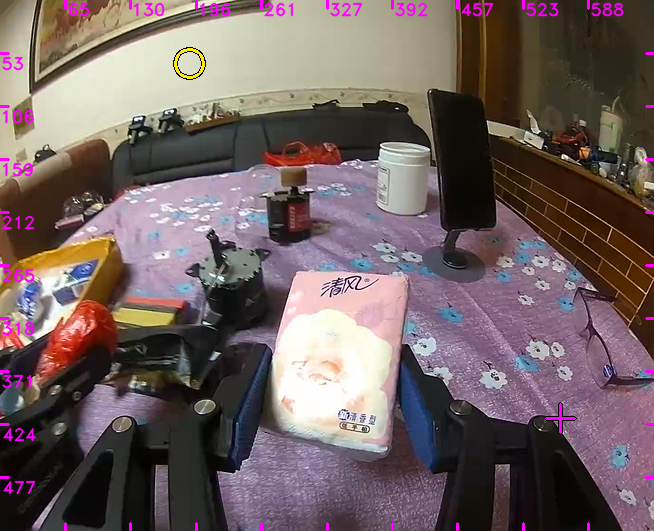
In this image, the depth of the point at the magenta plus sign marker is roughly 147 millimeters.
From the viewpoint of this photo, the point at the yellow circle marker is 1272 millimeters away.
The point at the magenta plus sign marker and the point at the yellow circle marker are 1988 millimeters apart.
